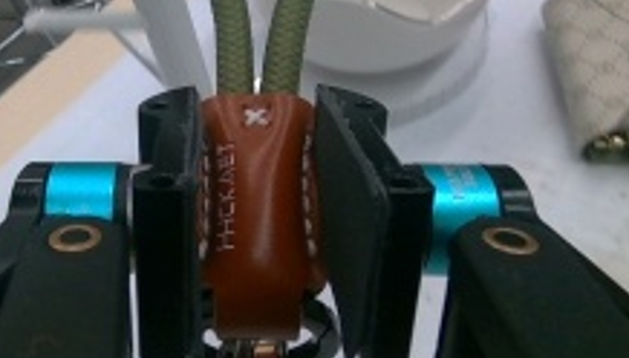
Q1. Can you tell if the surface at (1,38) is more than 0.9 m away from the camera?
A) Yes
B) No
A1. A) Yes

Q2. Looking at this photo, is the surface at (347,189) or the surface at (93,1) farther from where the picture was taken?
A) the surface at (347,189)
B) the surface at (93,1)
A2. B) the surface at (93,1)

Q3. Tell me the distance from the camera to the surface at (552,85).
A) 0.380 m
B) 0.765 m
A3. A) 0.380 m

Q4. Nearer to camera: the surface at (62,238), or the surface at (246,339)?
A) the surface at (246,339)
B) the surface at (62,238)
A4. B) the surface at (62,238)

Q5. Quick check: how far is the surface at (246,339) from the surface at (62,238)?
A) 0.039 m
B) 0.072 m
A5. A) 0.039 m

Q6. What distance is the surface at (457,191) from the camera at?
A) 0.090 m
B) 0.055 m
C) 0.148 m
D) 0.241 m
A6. A) 0.090 m

